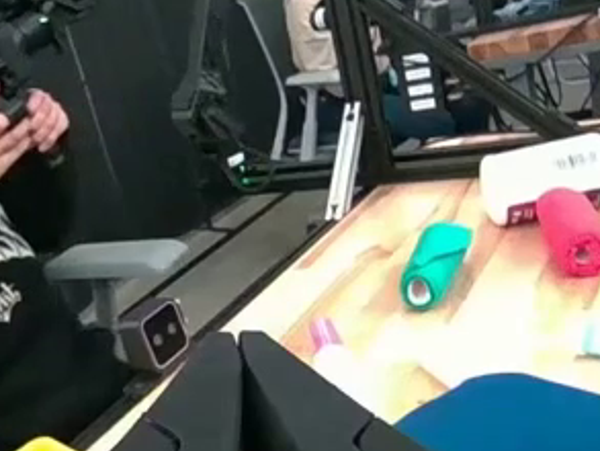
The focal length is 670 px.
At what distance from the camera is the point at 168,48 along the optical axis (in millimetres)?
3429

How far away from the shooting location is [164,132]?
133.63 inches

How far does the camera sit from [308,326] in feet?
1.803

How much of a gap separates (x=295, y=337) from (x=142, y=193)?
112.44 inches

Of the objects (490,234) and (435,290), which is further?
(490,234)

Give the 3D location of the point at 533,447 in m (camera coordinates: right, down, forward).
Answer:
(0.105, 0.102, 0.321)

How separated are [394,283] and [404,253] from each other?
6.4cm

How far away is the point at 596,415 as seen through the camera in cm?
32.0

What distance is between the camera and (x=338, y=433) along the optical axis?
72 millimetres

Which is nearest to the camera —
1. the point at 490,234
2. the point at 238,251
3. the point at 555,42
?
the point at 490,234

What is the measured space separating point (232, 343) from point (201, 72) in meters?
0.861

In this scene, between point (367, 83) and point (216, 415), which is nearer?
point (216, 415)

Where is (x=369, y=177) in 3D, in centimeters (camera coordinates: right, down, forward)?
(8.1, -5.9, 85.3)

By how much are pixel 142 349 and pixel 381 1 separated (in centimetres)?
48.8

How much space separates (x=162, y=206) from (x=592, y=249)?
9.779ft

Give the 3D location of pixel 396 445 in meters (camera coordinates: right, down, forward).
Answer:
(0.010, 0.023, 0.070)

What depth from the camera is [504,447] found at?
0.326 metres

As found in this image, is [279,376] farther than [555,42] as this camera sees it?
No

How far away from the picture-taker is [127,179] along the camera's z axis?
3197mm

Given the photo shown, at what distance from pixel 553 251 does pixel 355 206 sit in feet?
0.932

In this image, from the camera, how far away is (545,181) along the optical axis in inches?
25.31

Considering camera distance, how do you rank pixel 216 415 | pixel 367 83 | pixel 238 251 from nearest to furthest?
pixel 216 415 → pixel 367 83 → pixel 238 251

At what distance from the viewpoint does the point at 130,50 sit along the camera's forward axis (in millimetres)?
3202
